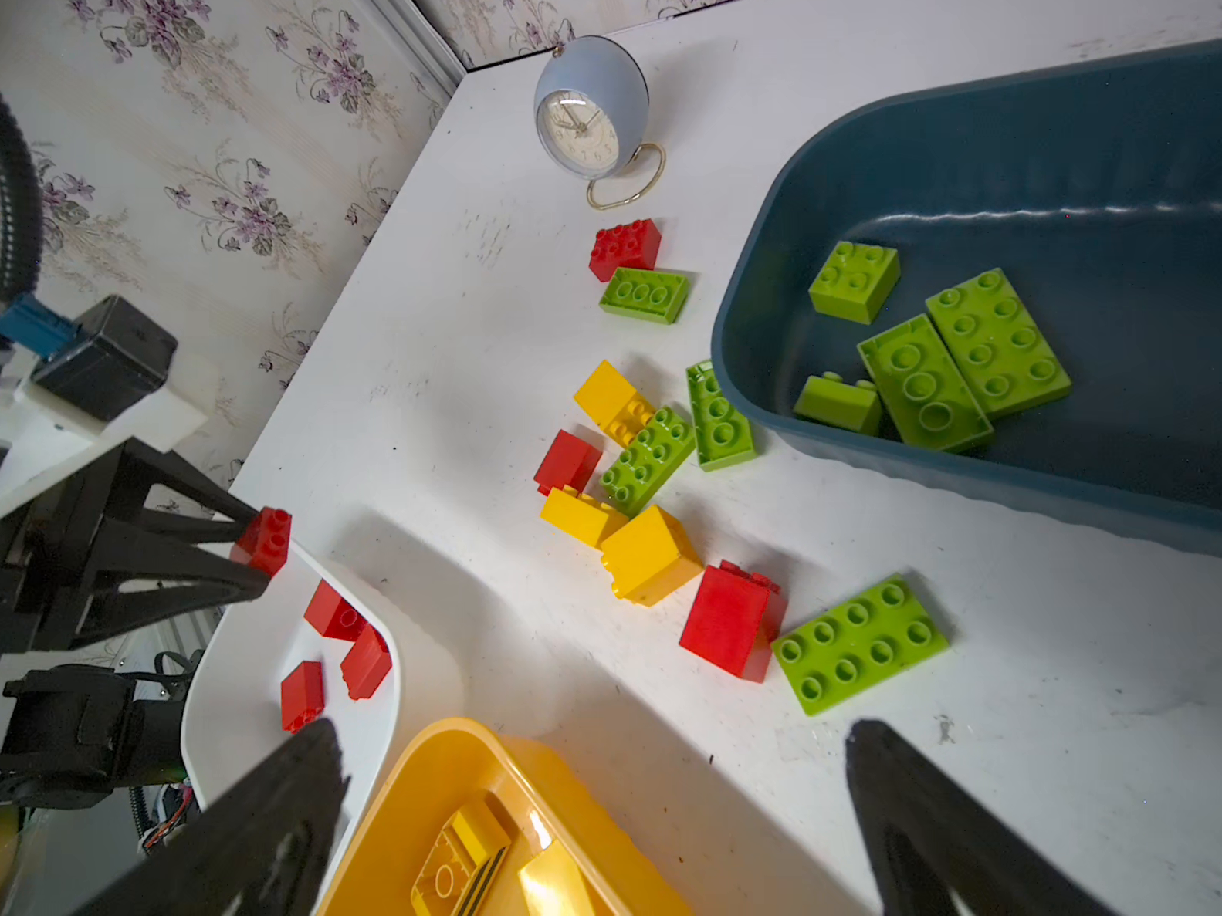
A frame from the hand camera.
Work out how long the green brick at pixel <875, 634> is. Use a full sentence.
Physically, the green brick at pixel <875, 634> is about 6.2 cm in length.
Which is more close to camera, the green brick at pixel <875, 634> or the small round clock? Use a full sentence.
Of the green brick at pixel <875, 634> and the small round clock, the camera is closer to the green brick.
What's the depth of the yellow brick at pixel <649, 557> in this frame? Use a full sentence.
The distance between the lens and the yellow brick at pixel <649, 557> is 26.9 cm.
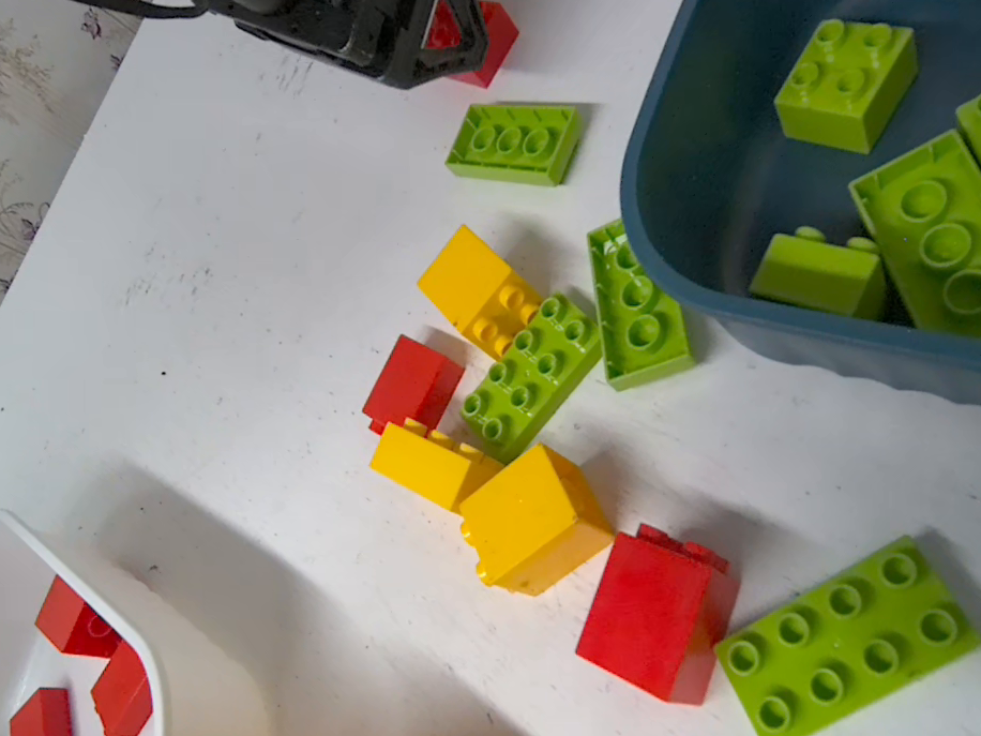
Which is more close to camera, the green brick at pixel <875, 629> or the yellow brick at pixel <539, 530>? Use a full sentence.
Of the green brick at pixel <875, 629> and the yellow brick at pixel <539, 530>, the camera is closer to the green brick.
